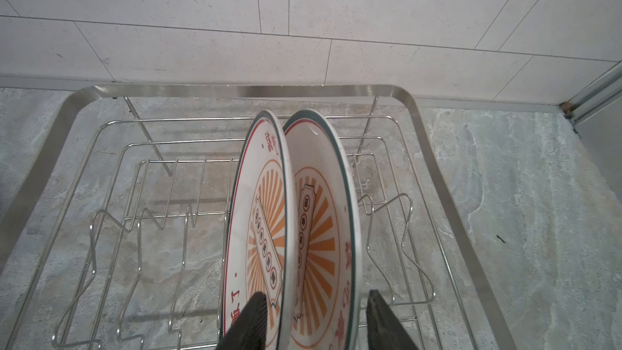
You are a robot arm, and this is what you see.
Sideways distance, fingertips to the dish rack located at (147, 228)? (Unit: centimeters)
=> Left by 17.6cm.
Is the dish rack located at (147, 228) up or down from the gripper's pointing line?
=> Down.
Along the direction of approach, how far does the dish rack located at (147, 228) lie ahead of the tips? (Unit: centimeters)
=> 14.7cm.
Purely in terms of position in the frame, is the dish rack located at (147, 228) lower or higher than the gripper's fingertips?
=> Higher.
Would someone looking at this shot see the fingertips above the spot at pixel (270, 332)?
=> Yes.
